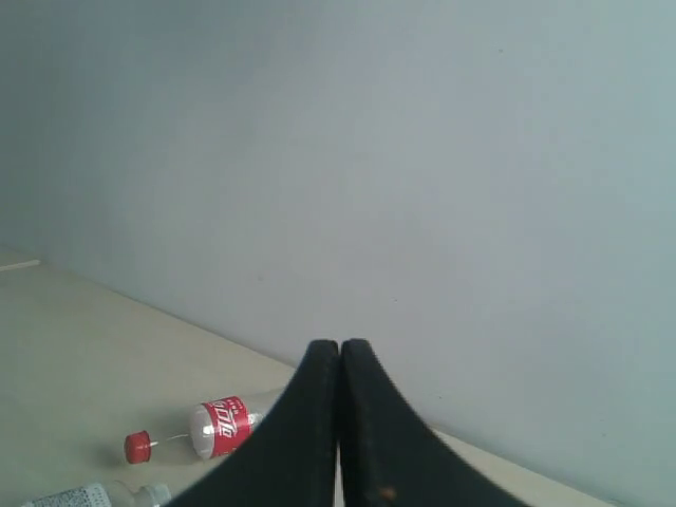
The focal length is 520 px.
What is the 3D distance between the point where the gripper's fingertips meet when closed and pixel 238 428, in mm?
534

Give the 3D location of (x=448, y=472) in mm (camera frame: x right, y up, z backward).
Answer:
(15, -31, -68)

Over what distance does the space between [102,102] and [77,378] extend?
47.6 cm

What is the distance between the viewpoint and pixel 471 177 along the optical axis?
683 millimetres

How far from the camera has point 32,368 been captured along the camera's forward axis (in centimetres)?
70.7

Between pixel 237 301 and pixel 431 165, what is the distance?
401 millimetres

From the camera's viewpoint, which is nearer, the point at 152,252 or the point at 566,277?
the point at 566,277

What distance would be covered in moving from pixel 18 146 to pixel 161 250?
380 millimetres

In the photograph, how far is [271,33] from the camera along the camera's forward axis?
29.92 inches

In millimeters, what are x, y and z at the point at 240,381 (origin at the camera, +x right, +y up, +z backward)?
(-142, -220, -773)

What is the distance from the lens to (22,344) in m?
0.76

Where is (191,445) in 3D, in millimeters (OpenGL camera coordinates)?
(-171, -251, -621)

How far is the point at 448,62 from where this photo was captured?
0.67 metres

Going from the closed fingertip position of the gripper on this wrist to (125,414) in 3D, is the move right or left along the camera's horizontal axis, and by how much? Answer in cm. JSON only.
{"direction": "left", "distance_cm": 26.1}

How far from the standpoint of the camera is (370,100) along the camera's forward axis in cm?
71.9

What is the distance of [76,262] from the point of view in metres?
1.02

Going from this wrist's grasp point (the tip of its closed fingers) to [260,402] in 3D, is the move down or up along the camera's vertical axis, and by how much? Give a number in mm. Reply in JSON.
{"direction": "down", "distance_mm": 180}

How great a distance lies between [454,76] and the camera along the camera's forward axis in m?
0.67

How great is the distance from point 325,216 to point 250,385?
273 millimetres

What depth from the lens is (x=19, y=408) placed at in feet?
2.05

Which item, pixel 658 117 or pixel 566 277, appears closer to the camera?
pixel 658 117

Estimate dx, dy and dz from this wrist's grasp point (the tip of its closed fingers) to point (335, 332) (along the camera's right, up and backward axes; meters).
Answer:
(-0.001, -0.122, -0.690)

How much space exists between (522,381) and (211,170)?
563 mm

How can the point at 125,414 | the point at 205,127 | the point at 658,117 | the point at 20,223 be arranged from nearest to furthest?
the point at 658,117 < the point at 125,414 < the point at 205,127 < the point at 20,223

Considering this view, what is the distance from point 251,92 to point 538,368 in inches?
22.25

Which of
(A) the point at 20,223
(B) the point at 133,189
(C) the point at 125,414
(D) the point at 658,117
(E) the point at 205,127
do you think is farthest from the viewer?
(A) the point at 20,223

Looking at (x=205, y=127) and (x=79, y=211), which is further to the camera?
(x=79, y=211)
